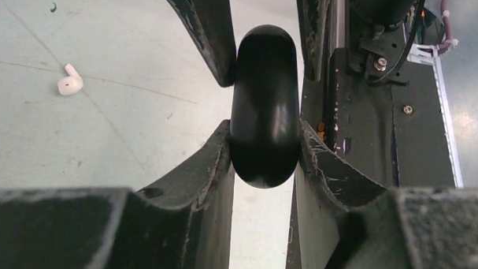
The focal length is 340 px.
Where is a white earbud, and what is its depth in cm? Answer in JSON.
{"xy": [71, 84], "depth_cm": 28.0}
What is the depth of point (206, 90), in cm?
31.3
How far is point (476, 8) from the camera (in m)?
0.477
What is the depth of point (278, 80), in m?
0.123
